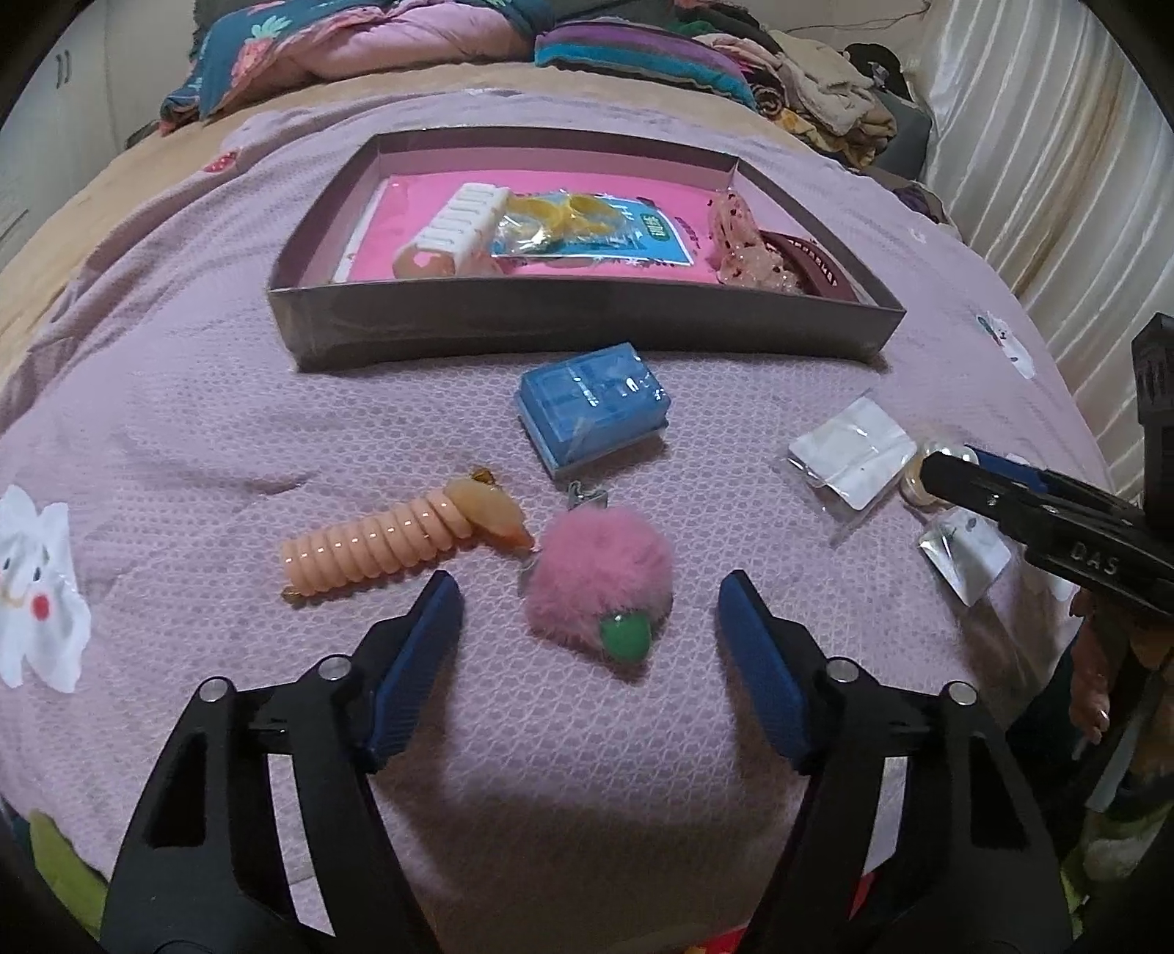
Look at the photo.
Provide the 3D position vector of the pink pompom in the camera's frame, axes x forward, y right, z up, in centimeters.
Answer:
(10.0, 0.4, -2.1)
